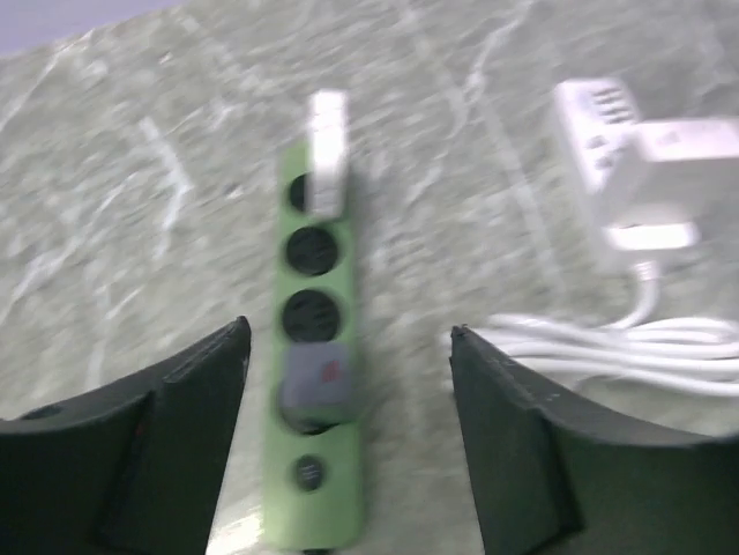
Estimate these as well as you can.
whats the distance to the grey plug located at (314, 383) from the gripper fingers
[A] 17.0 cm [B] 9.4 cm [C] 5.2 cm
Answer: [C] 5.2 cm
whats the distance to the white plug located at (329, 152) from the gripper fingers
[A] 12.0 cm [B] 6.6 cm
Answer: [A] 12.0 cm
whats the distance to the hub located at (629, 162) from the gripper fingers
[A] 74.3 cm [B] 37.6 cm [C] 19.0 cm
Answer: [C] 19.0 cm
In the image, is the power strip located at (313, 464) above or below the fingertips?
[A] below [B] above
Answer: [A] below
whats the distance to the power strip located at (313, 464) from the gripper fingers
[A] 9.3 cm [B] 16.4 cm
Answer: [A] 9.3 cm
